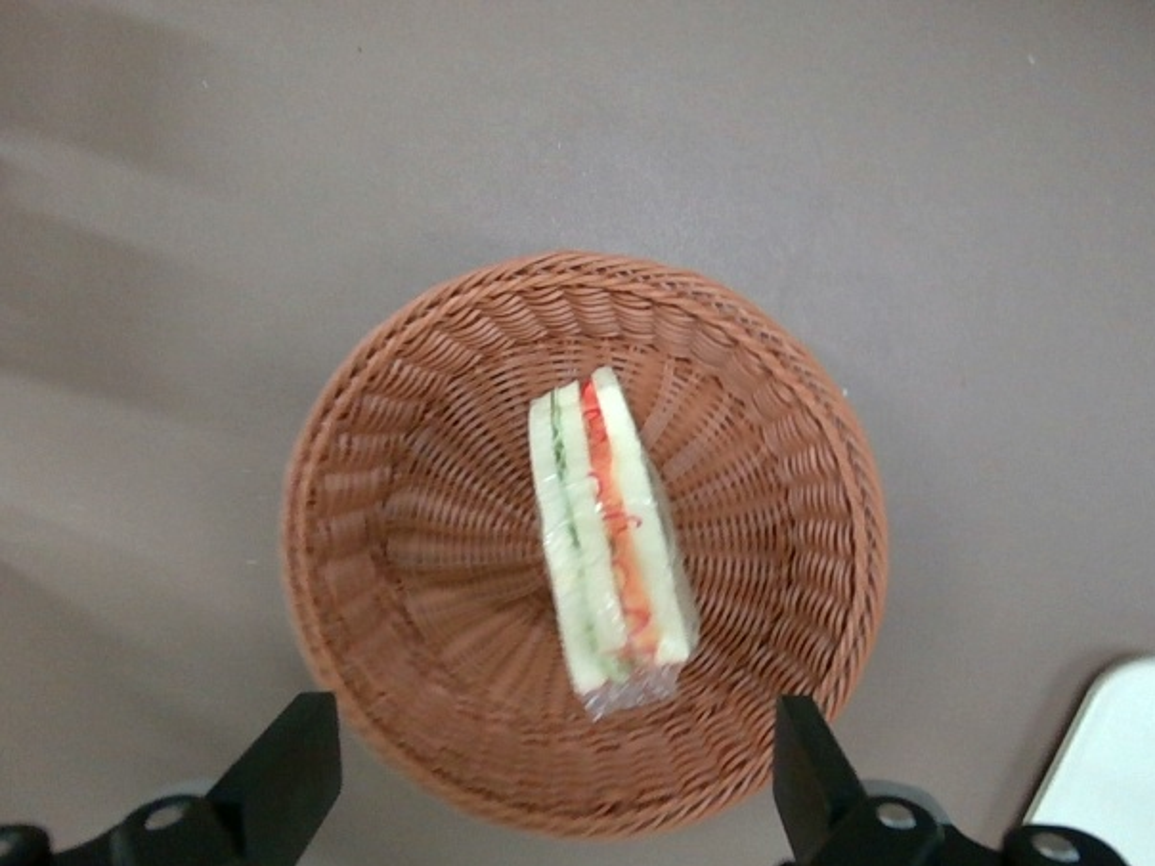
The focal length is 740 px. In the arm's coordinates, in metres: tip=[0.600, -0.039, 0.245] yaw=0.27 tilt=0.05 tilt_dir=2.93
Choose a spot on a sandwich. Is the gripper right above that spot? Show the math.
Sandwich: pixel (609, 545)
Going straight down, the gripper lands at: (601, 548)
Error right in the picture ≈ 0.002 m
Error up in the picture ≈ 0.000 m
Picture right, in the arm's axes = (cos(yaw), sin(yaw)) = (cos(0.27), sin(0.27)) = (0.964, 0.267)
Picture up, in the arm's axes = (-sin(yaw), cos(yaw)) = (-0.267, 0.964)
Move = error right × picture right + error up × picture up = 0.002 × (0.964, 0.267) + 0.000 × (-0.267, 0.964) = (0.002, 0.001) m
New position = tip + move = (0.600, -0.039) + (0.002, 0.001) = (0.602, -0.038) m
Distance to move = √(0.002² + 0.001²) = 0.002 m
Lined up (within 0.02 m)? 0.002 < 0.02, so yes
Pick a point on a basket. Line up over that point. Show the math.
Basket: pixel (385, 576)
Going straight down, the gripper lands at: (601, 548)
Error right in the picture ≈ -0.125 m
Error up in the picture ≈ -0.038 m
Picture right, in the arm's axes = (cos(yaw), sin(yaw)) = (cos(0.27), sin(0.27)) = (0.964, 0.267)
Picture up, in the arm's axes = (-sin(yaw), cos(yaw)) = (-0.267, 0.964)
Move = error right × picture right + error up × picture up = -0.125 × (0.964, 0.267) + (-0.038) × (-0.267, 0.964) = (-0.110, -0.070) m
New position = tip + move = (0.600, -0.039) + (-0.110, -0.070) = (0.490, -0.109) m
Distance to move = √((-0.110)² + (-0.070)²) = 0.130 m
Lined up before moving (within 0.02 m)? 0.130 ≥ 0.02, so no
